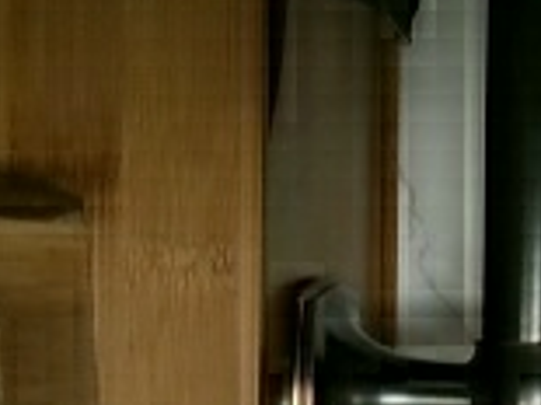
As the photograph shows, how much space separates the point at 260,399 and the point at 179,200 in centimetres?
3.9

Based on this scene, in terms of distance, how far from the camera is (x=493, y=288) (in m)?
0.231

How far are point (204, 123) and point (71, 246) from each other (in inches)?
1.26

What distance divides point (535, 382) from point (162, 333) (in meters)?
0.079

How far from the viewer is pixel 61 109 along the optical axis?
212mm

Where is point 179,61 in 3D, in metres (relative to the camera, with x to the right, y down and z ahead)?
(-0.016, -0.026, 0.205)

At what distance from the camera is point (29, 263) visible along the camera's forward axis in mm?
191

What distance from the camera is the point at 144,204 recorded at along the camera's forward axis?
206 millimetres

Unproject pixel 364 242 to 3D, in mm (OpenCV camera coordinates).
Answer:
(25, 11, 289)

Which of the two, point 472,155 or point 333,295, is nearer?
point 333,295

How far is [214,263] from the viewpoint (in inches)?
7.94

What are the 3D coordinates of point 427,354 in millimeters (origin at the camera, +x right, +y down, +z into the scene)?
(45, 45, 313)

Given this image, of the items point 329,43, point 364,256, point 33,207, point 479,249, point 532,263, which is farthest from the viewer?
point 479,249

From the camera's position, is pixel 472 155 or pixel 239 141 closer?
pixel 239 141

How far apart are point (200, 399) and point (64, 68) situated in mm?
66

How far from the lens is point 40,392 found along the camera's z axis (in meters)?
0.190

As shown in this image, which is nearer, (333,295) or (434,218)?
(333,295)

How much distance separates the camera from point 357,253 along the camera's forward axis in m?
0.280

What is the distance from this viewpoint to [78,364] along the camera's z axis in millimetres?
201

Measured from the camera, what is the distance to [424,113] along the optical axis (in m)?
0.315

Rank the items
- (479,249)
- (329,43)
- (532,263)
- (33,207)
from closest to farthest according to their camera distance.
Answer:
(33,207), (532,263), (329,43), (479,249)

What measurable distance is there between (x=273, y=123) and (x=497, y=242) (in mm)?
58
